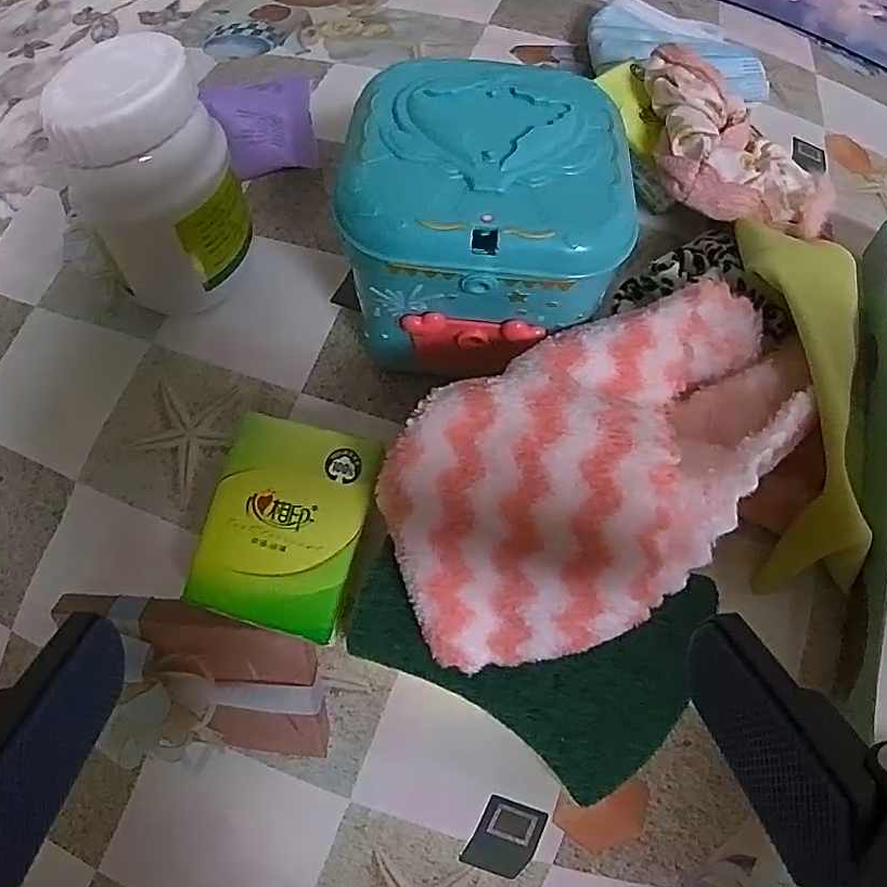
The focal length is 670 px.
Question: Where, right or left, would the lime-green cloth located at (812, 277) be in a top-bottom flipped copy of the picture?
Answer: Right.

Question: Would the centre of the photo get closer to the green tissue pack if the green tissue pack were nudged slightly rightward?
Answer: Yes.

